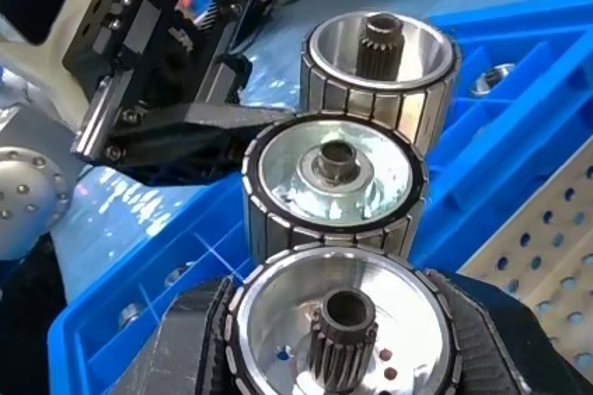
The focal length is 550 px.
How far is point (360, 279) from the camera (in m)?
0.093
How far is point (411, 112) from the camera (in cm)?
11.8
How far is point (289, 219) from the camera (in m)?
0.102
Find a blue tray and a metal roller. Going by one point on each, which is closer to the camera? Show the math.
Blue tray: at (582, 49), depth ≈ 25.5 cm
Metal roller: at (382, 67), depth ≈ 12.4 cm
Depths: 12.4 < 25.5
Closer: metal roller
